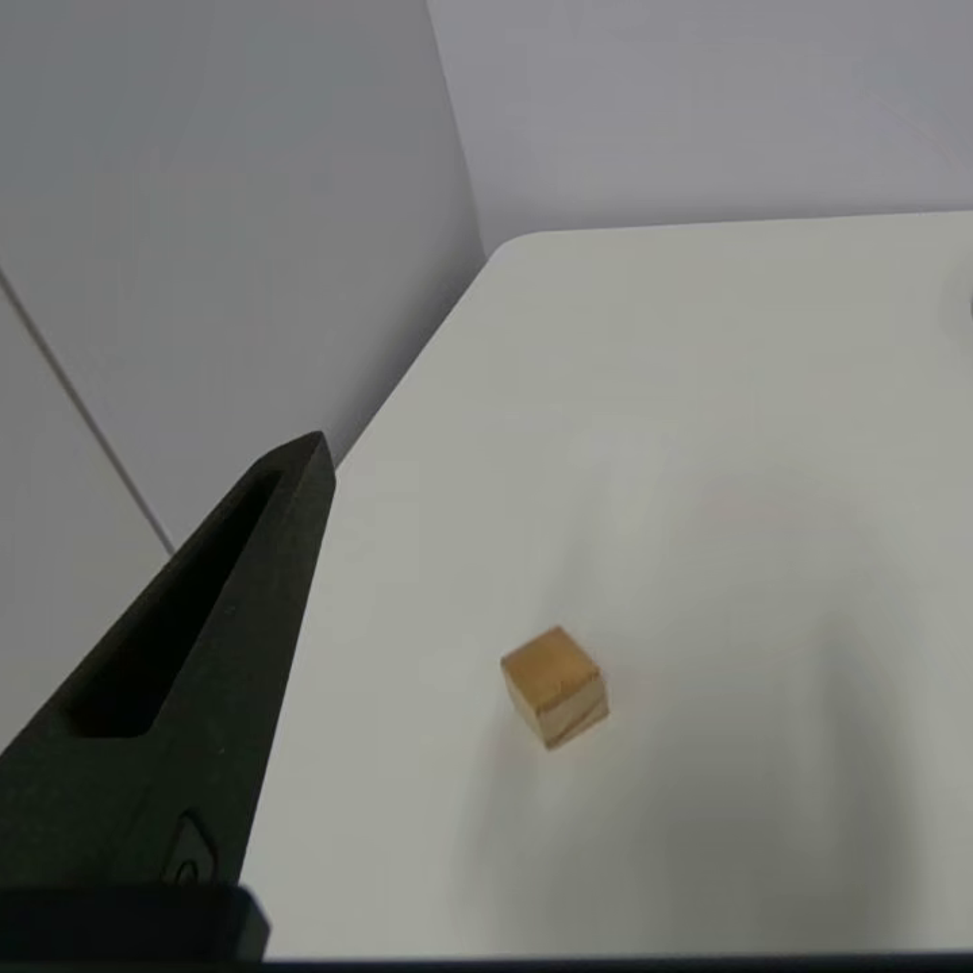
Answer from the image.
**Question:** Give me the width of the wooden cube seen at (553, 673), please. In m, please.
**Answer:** 0.029 metres

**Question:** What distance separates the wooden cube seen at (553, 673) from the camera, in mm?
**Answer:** 286 millimetres

